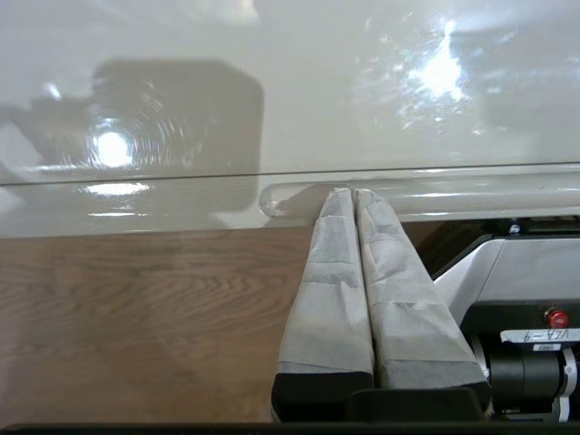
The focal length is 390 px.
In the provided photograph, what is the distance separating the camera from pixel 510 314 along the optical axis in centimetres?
52.6

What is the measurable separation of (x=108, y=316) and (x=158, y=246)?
193 mm

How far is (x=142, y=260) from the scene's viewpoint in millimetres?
799

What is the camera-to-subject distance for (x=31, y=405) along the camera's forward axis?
89.6cm

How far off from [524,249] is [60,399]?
0.973m

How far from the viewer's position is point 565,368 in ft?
1.941

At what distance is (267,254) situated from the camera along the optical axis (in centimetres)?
78.3

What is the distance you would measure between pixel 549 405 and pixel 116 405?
0.863 metres

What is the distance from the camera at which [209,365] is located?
84.8 cm

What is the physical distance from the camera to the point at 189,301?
816 millimetres

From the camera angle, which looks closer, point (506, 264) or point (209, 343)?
point (506, 264)

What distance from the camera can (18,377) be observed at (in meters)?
0.879

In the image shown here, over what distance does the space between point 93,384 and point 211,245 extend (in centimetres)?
42.1

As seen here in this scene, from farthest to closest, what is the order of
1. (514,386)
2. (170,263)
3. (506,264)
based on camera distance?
(170,263)
(514,386)
(506,264)

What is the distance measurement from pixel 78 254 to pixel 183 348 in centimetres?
28.2

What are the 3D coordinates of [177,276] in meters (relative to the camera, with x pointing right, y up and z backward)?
(-0.225, -0.119, -0.805)

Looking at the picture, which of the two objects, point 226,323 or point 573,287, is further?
point 226,323

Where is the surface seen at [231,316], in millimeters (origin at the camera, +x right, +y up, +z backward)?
(-121, -205, -819)

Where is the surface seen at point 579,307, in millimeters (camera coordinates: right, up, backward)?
(408, -128, -520)

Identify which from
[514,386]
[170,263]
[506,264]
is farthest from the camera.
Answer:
[170,263]

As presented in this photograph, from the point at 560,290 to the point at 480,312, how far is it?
0.113m

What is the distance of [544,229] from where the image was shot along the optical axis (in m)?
0.504

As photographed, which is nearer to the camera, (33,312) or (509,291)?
(509,291)
